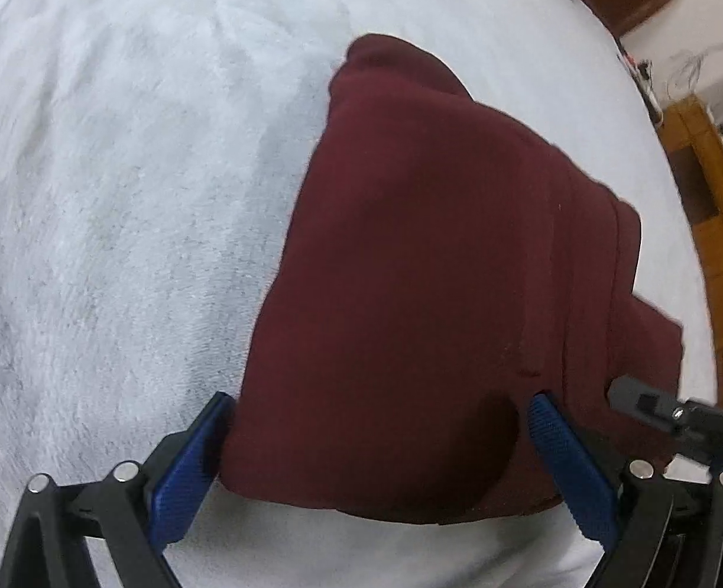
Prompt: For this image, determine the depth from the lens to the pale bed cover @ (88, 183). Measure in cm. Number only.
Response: 11.7

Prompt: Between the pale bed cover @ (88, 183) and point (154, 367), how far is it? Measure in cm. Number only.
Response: 8.2

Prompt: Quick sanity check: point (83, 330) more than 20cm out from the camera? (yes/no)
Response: no

